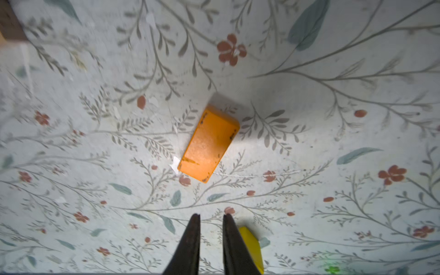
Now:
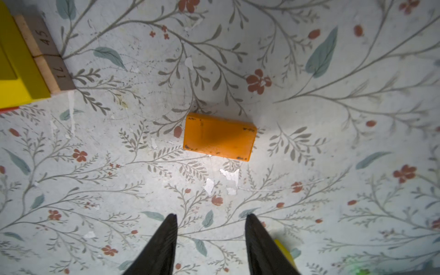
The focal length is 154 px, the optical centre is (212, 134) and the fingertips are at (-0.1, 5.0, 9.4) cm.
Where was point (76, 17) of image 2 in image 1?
out of view
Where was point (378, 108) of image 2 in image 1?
[372, 96]
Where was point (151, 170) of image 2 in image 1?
[116, 141]
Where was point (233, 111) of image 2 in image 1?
[202, 83]
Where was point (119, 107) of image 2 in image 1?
[77, 68]
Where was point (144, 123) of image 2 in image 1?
[105, 89]
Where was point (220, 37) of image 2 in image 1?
out of view
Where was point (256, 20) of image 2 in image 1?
out of view
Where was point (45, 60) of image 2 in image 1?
out of view
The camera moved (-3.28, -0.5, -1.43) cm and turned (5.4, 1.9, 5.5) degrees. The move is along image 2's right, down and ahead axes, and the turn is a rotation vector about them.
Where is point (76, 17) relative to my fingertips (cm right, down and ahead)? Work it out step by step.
Same point in image 1: out of view, so can't triangulate
Depth: about 11.6 cm
Right of the camera: about -10.2 cm
Down from the camera: about -8.2 cm
From the fingertips = (right, down, depth) - fingertips = (-10.2, -8.2, 11.6) - (-0.1, 5.0, 9.4) = (-10.1, -13.2, 2.2) cm
Is that point where the fingertips would close? no
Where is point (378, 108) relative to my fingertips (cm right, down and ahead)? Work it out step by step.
Same point in image 1: (372, 96)
Lens distortion: small
With the camera's turn undone = (372, 96) rotated by (-5.4, -1.9, -5.5) degrees = (355, 98)
Disparity in x = 355 - 378 = -23 px
Pixels from centre = 355 - 212 = 143 px
Depth = (focal length * move right - pixels from centre * move ahead) / disparity = (154 * (-3.28) - 143 * (-1.43)) / (-23) = (-505.12 - (-204.49)) / (-23) = -300.63 / (-23) = 13.1 cm
Right of the camera: about 14.2 cm
Down from the camera: about -2.0 cm
From the fingertips = (right, down, depth) - fingertips = (14.2, -2.0, 13.1) - (-0.1, 5.0, 9.4) = (14.3, -7.0, 3.7) cm
Is that point where the fingertips would close? no
